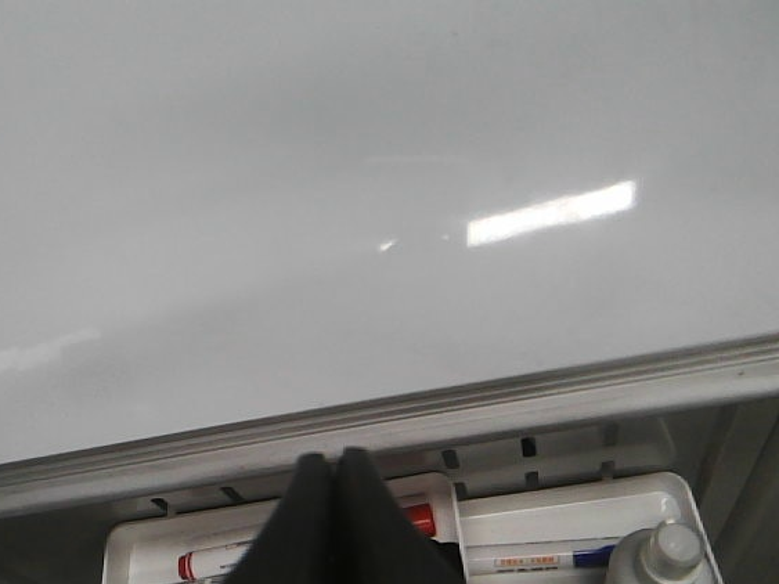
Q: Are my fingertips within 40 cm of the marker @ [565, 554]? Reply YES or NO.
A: YES
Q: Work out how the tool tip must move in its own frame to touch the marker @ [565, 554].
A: 11.9 cm to the right, 17.0 cm down, 19.1 cm forward
